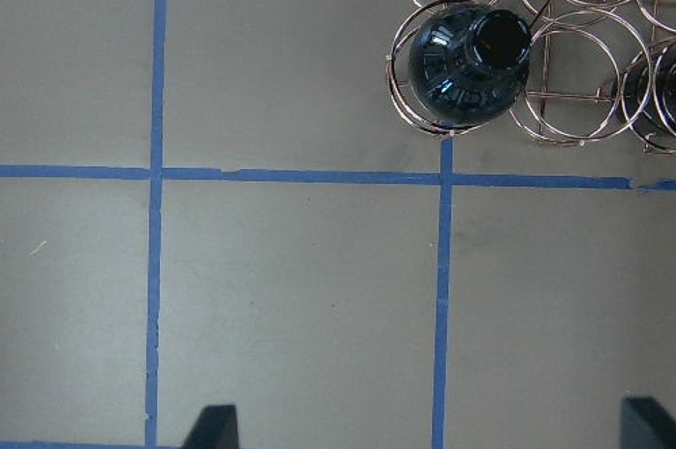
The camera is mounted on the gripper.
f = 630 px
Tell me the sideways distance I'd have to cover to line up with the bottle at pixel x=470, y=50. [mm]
right by 28 millimeters
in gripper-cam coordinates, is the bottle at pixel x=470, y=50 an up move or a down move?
up
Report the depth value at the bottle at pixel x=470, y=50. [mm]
about 274 millimeters
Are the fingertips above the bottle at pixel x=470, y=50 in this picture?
no
